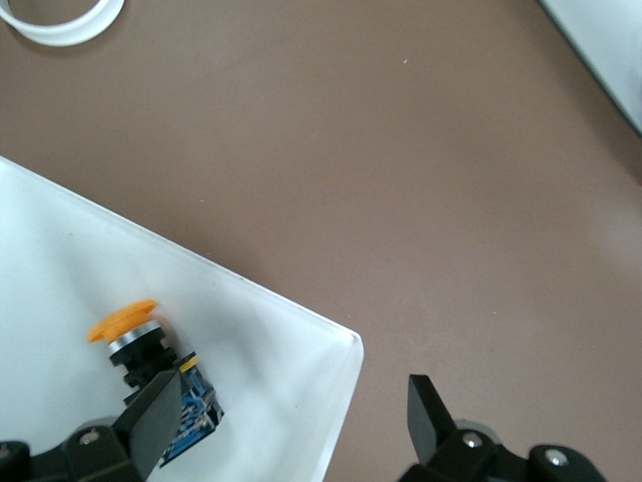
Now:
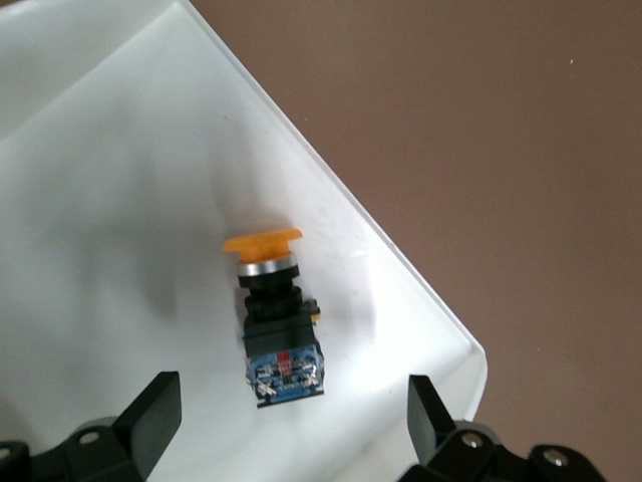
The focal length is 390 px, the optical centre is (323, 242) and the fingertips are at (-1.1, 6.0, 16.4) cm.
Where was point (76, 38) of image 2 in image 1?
out of view
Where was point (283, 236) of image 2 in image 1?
[133, 309]
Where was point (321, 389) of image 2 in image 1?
[215, 425]
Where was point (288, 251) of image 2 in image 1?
[147, 319]
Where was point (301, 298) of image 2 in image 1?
[175, 353]
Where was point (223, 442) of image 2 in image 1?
out of view
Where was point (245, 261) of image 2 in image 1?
[109, 342]
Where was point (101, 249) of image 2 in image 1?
out of view
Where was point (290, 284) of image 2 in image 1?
[159, 346]
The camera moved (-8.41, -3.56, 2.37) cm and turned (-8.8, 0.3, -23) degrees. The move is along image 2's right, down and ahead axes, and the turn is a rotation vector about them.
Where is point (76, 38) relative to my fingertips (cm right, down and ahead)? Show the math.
Same point in image 1: out of view, so can't triangulate
Depth by eye ~ 17.9 cm
Right of the camera ~ -11.5 cm
Down from the camera ~ -9.5 cm
Offset = (right, down, depth) - fingertips = (-11.5, -9.5, 17.9) - (-1.1, 6.0, 16.4) = (-10.4, -15.5, 1.5) cm
Between the fingers? no
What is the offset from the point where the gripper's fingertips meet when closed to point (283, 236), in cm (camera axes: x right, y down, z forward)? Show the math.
Same point in image 1: (133, 309)
Lens distortion: small
Without the rotation = (133, 309) rotated by (8.8, -0.3, 23) degrees = (131, 170)
Parallax in x = 131 - 283 = -152 px
Pixels from centre = 131 - 323 = -192 px
Depth = (focal length * move right - pixels from centre * move ahead) / parallax = (390 * (-8.41) - (-192) * 2.37) / (-152) = (-3279.9 - (-455.04)) / (-152) = -2824.86 / (-152) = 18.6 cm
Right of the camera = (x - centre x) * depth / focal length = (283 - 323) * 18.6 / 390 = -1.9 cm
Down from the camera = (y - centre y) * depth / focal length = (236 - 242) * 18.6 / 390 = -0.3 cm
Offset = (right, down, depth) - fingertips = (-1.9, -0.3, 18.6) - (-1.1, 6.0, 16.4) = (-0.8, -6.3, 2.2) cm
Between the fingers? no
